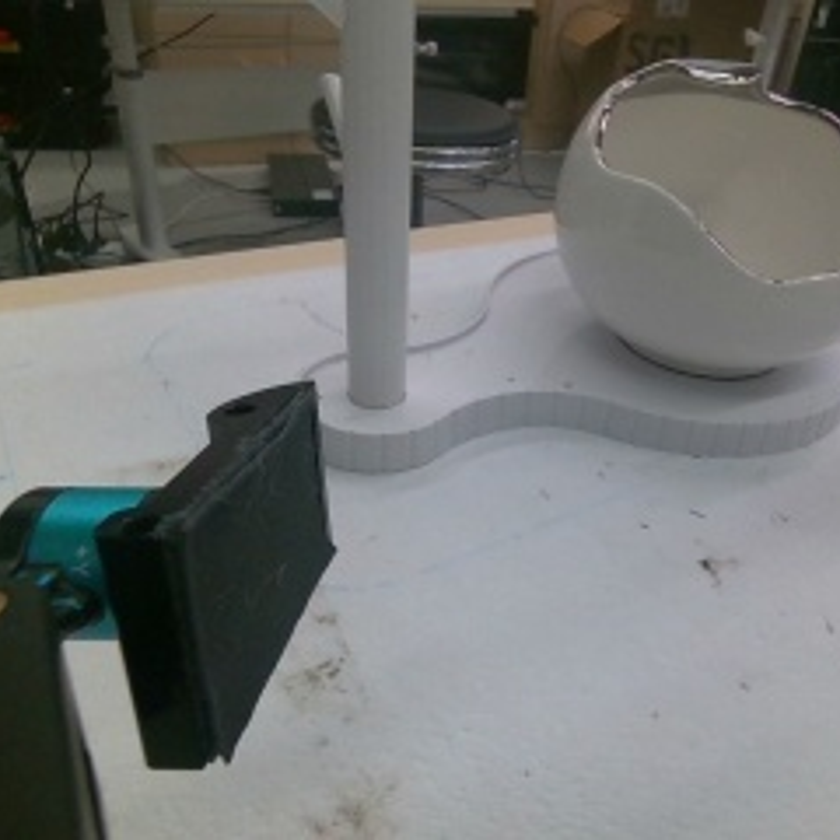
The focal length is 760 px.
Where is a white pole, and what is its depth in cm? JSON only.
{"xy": [372, 113], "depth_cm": 21.4}
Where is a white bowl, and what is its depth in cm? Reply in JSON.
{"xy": [729, 215], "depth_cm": 35.0}
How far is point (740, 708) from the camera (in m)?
0.197
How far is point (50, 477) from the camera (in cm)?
23.7
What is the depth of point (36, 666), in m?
0.056
